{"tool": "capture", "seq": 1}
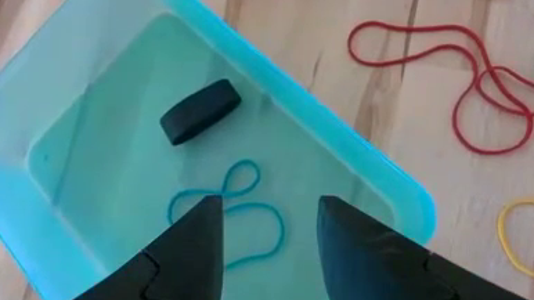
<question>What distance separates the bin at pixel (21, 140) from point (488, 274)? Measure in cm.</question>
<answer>Approximately 32.9 cm.</answer>
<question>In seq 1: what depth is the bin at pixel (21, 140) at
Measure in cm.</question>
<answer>Approximately 32.9 cm.</answer>
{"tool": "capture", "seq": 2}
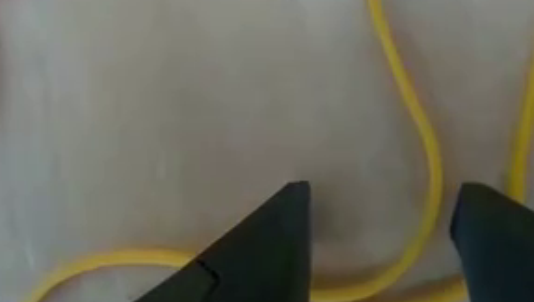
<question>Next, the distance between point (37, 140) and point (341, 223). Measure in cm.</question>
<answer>Approximately 4.8 cm.</answer>
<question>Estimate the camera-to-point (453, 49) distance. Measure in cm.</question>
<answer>Approximately 8.9 cm.</answer>
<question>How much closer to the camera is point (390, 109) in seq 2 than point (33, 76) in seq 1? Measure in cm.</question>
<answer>20.5 cm.</answer>
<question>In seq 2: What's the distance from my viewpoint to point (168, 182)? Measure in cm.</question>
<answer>Approximately 9.5 cm.</answer>
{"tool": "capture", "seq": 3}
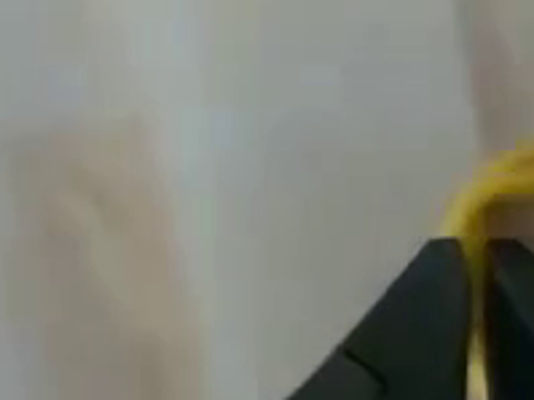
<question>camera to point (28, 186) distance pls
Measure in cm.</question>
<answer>Approximately 9.5 cm.</answer>
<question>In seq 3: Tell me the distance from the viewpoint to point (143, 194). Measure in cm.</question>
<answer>Approximately 9.0 cm.</answer>
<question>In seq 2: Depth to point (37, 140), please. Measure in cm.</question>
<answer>Approximately 9.5 cm.</answer>
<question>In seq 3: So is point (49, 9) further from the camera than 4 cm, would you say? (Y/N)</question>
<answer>Y.</answer>
